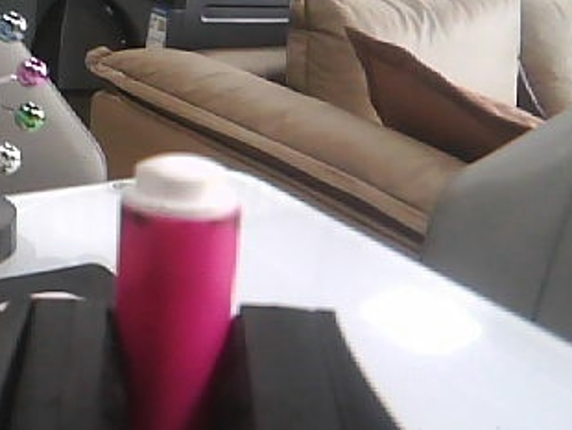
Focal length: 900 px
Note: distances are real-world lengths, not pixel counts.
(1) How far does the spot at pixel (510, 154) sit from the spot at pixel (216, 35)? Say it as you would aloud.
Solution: one hundred twelve centimetres
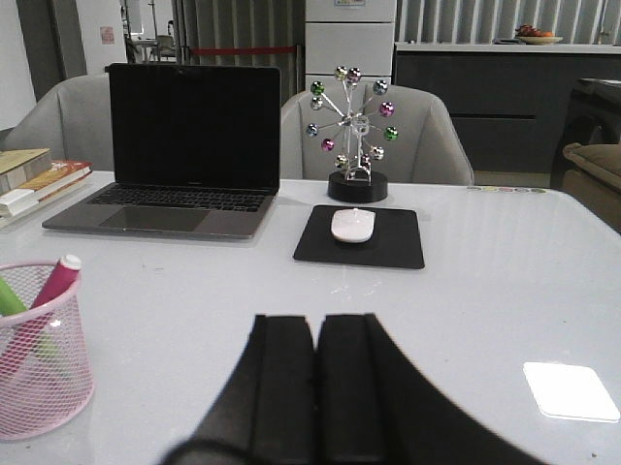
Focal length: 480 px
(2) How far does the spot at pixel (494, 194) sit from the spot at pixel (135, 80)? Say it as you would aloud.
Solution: sixty-six centimetres
